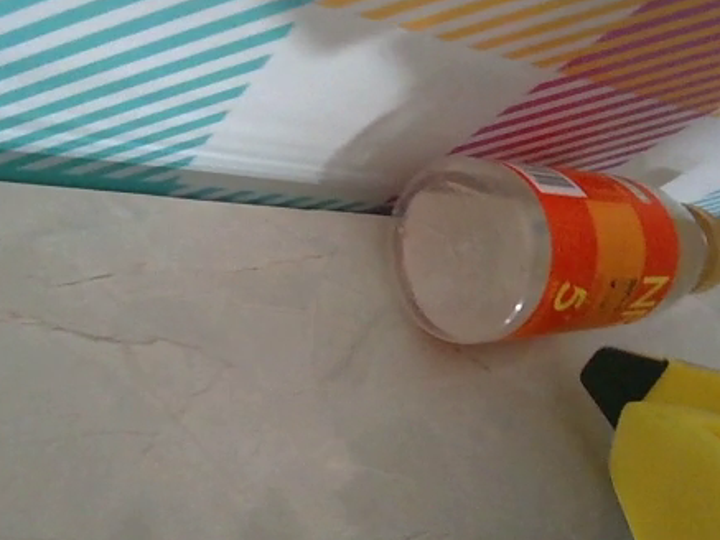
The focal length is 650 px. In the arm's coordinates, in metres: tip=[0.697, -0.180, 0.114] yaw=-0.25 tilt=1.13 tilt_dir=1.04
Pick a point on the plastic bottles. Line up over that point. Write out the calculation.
Plastic bottles: pixel (589, 264)
Going straight down, the gripper lands at: (114, 514)
Error right in the image ≈ 0.118 m
Error up in the image ≈ 0.068 m
Image right, in the arm's axes = (cos(yaw), sin(yaw)) = (cos(-0.25), sin(-0.25)) = (0.969, -0.247)
Image up, in the arm's axes = (-sin(yaw), cos(yaw)) = (0.247, 0.969)
Move = error right · image right + error up · image up = 0.118 · (0.969, -0.247) + 0.068 · (0.247, 0.969) = (0.131, 0.037) m
Target = tip + move = (0.697, -0.180) + (0.131, 0.037) = (0.828, -0.143) m
Distance to move = √(0.131² + 0.037²) = 0.136 m
Lined up before moving (within 0.02 m)? 0.136 ≥ 0.02, so no
